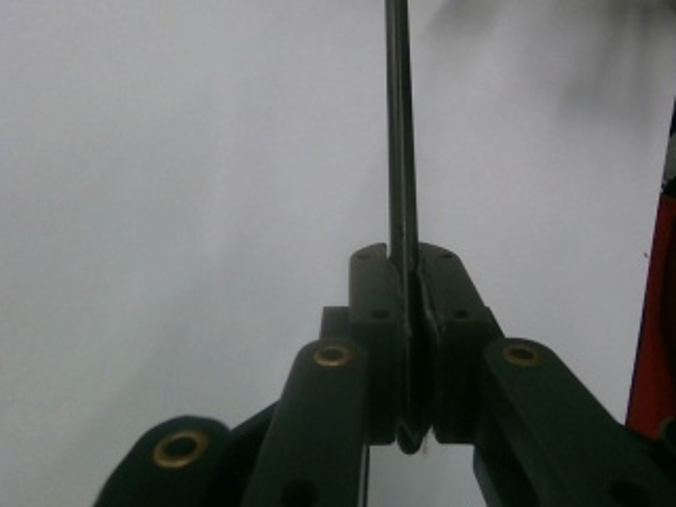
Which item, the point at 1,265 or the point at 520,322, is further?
the point at 520,322

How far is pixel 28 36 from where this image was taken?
0.208m

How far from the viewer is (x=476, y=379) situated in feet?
0.252

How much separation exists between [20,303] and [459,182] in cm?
17.7

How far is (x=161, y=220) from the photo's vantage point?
6.87 inches

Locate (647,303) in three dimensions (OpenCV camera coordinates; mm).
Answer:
(187, 30, 268)

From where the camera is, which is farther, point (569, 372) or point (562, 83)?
point (562, 83)

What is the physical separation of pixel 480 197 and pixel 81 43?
0.195m

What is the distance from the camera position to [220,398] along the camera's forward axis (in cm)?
14.7

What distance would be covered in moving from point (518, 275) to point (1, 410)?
186 millimetres

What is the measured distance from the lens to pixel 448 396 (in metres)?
0.078

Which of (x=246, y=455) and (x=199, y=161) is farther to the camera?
(x=199, y=161)

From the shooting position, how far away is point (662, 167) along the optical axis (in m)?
0.245

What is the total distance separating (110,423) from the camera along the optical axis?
0.138 m

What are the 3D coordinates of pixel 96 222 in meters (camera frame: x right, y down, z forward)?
(-0.087, -0.011, 0.169)

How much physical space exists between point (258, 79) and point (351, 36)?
0.065 m

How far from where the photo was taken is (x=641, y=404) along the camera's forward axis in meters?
0.230

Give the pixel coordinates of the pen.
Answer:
(400,136)
